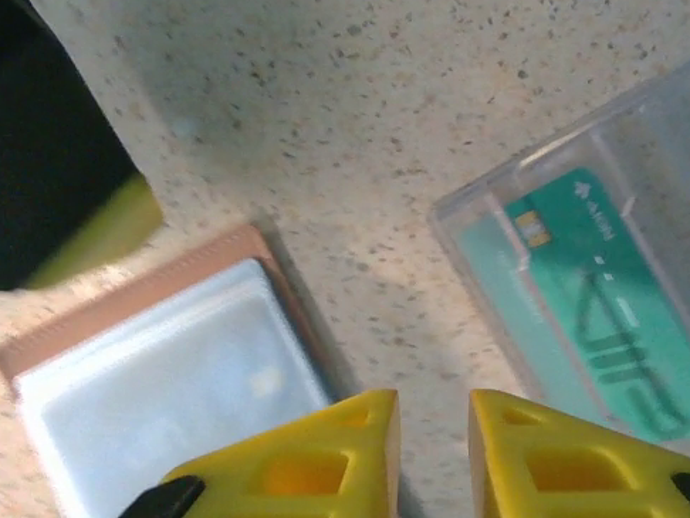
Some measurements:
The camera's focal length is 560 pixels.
* **required lateral move for the teal credit card:** right
* **the teal credit card distance along gripper axis (cm):** 6.7
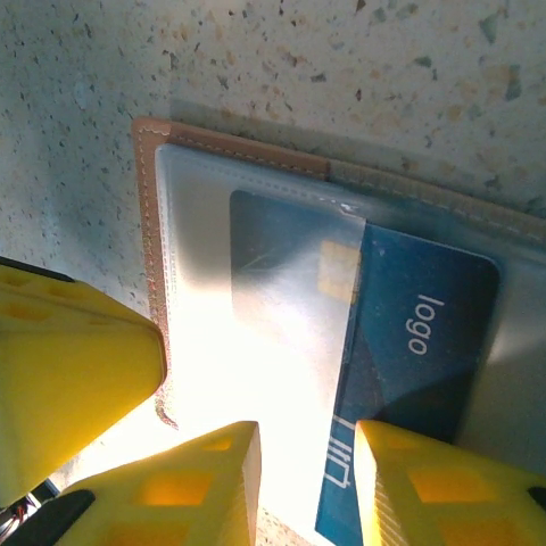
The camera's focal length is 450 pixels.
* **required lateral move for the blue credit card seen at (x=424, y=306):** right
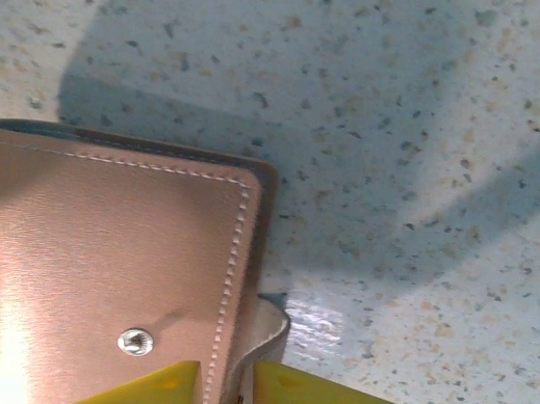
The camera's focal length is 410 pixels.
* **required lateral move for the card holder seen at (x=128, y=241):** left
